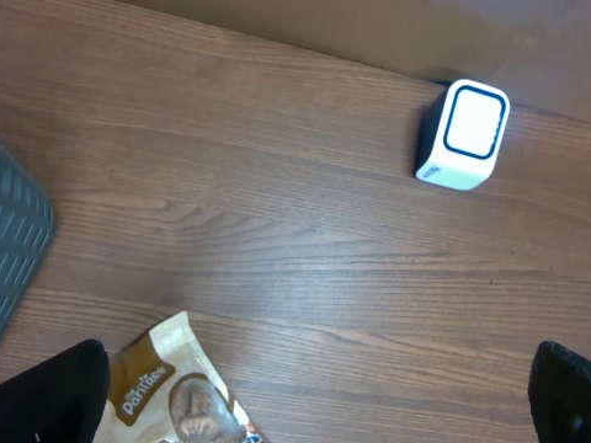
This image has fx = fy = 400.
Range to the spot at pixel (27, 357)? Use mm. About 437 millimetres
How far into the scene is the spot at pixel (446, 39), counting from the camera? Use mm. About 515 millimetres
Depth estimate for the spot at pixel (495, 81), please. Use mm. About 573 millimetres
